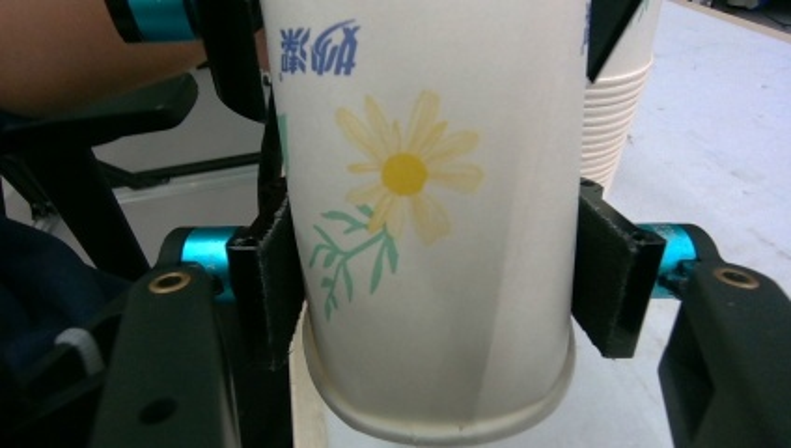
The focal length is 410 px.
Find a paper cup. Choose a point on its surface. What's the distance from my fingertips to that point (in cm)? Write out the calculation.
Where the fingertips would meet: pixel (427, 247), depth ≈ 11.2 cm
Paper cup: pixel (430, 101), depth ≈ 6.6 cm
Ahead = object depth − fingertip depth = 6.6 − 11.2 = -4.6 cm
Right of the fingertips ≈ -0.3 cm
Down from the fingertips ≈ -2.6 cm
Distance = √(ahead² + right² + down²) = √((-4.6)² + (-0.3)² + (-2.6)²) = 5.3 cm
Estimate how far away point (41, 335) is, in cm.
26.8
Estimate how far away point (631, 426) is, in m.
0.169
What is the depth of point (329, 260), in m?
0.078
